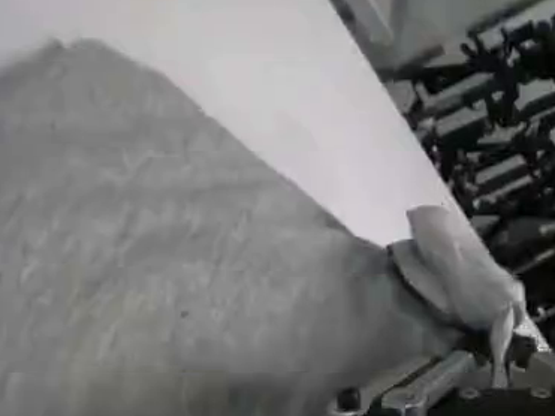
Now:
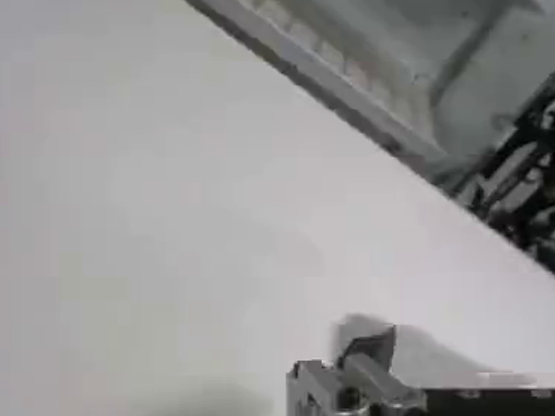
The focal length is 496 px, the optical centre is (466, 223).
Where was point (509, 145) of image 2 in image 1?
[467, 68]
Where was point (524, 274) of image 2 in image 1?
[420, 178]
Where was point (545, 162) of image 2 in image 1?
[496, 97]
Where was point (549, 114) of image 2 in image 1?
[517, 51]
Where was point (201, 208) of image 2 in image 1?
out of view
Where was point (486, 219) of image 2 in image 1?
[418, 134]
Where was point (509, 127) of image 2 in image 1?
[469, 31]
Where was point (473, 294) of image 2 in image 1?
[343, 160]
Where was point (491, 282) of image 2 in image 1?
[375, 163]
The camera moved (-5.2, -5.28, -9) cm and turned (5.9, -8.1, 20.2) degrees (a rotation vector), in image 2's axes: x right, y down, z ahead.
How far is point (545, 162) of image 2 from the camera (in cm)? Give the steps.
Same point in image 1: (496, 97)
Lens distortion: small
With the camera's turn undone = (496, 97) rotated by (-5.9, 8.1, -20.2) degrees = (528, 133)
Parallax in y = 133 − 162 = -29 px
Pixels from centre = 133 − 223 = -90 px
Depth = (focal length × move down − pixels from centre × move ahead) ÷ parallax = (496 × (-5.28) − (-90) × (-9)) ÷ (-29) = (-2618.88 − 810) ÷ (-29) = -3428.88 ÷ (-29) = 118.2 cm
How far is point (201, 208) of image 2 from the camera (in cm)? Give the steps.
Same point in image 1: out of view, so can't triangulate
Depth by eye ≈ 29.7 cm
